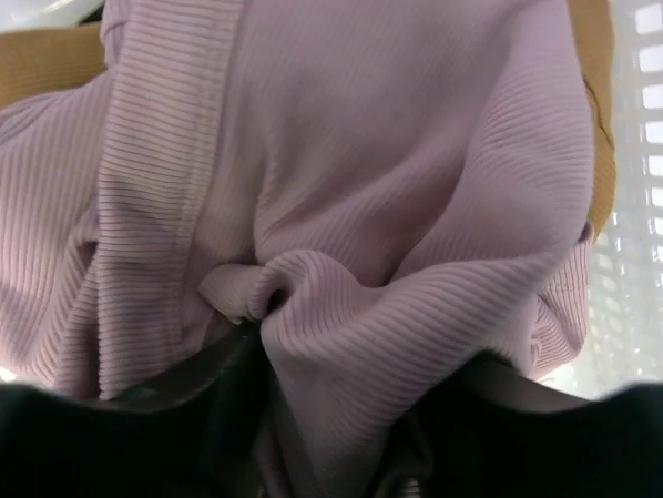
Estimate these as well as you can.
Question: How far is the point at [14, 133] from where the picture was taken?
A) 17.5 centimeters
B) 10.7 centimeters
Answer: B) 10.7 centimeters

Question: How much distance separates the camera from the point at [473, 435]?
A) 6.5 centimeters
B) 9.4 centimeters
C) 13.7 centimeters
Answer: A) 6.5 centimeters

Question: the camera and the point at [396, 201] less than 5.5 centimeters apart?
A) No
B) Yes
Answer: A) No

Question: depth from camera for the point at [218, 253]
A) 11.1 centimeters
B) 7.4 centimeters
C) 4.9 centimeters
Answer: A) 11.1 centimeters

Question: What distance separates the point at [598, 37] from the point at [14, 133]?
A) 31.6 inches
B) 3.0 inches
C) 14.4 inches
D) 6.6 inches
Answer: D) 6.6 inches

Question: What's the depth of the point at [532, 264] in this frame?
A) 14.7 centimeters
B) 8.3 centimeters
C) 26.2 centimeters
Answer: B) 8.3 centimeters

